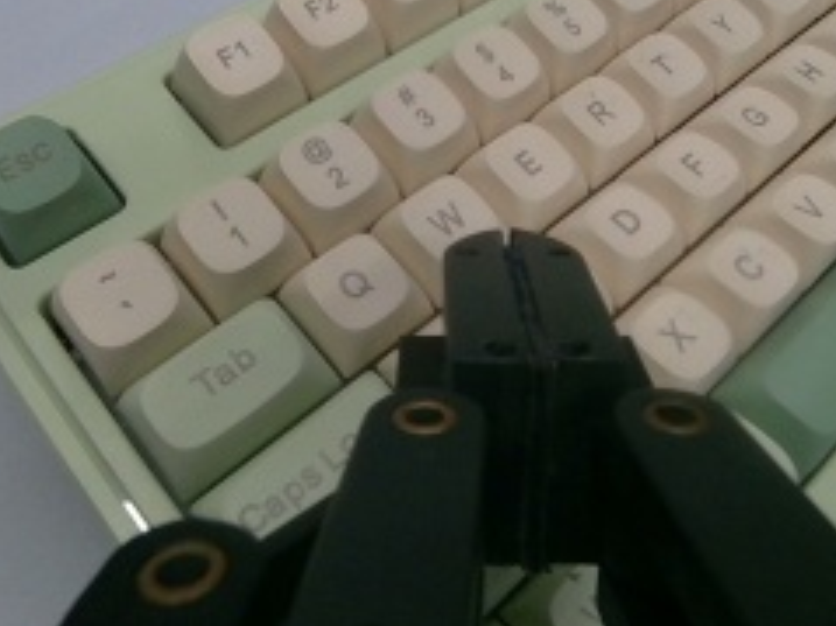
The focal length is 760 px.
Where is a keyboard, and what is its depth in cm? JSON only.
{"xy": [764, 61], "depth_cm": 15.8}
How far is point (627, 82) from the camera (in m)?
0.146
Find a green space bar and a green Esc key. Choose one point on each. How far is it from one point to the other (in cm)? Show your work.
Green space bar: pixel (820, 365), depth ≈ 11.9 cm
Green Esc key: pixel (36, 190), depth ≈ 11.4 cm
Difference across the image ≈ 12.4 cm
Depth difference = 11.9 - 11.4 = 0.5 cm
Straight-line distance = sqrt(difference across the image^2 + depth difference^2) = sqrt(12.4^2 + 0.5^2) = 12.4 cm
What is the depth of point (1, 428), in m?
0.132
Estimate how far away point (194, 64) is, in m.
0.128
